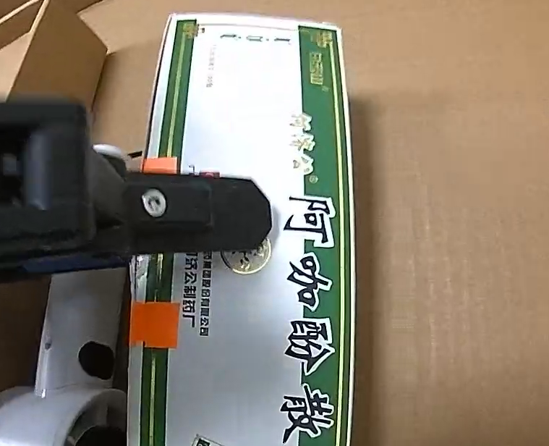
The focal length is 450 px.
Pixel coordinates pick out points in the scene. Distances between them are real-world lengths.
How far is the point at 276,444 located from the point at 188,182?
6.7cm

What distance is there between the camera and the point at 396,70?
0.662 ft

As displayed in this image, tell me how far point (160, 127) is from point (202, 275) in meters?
0.047

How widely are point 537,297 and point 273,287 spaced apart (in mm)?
105

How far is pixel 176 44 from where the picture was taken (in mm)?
136

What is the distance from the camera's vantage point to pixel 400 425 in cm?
14.2

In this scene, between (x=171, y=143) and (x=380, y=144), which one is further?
(x=380, y=144)

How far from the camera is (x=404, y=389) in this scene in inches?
5.81

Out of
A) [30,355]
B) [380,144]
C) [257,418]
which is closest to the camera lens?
[257,418]

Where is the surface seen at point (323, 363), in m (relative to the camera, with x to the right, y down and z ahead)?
(0.013, 0.035, 0.109)

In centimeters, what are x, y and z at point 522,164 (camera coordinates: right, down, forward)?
(10.3, -3.1, 16.7)

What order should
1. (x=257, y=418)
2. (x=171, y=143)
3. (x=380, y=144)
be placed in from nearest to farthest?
1. (x=257, y=418)
2. (x=171, y=143)
3. (x=380, y=144)

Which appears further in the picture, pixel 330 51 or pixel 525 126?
pixel 525 126

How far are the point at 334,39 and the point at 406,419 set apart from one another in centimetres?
13.5

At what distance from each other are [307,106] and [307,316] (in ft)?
0.207

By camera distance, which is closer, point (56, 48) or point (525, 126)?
point (525, 126)

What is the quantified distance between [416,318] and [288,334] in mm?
68

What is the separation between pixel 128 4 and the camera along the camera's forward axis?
289mm

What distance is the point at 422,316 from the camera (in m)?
0.156

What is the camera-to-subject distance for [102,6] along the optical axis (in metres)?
0.301

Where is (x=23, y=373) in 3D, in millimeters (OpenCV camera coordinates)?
(-100, 54, 149)

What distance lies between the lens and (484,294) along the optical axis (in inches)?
6.01

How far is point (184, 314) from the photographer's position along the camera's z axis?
109 mm
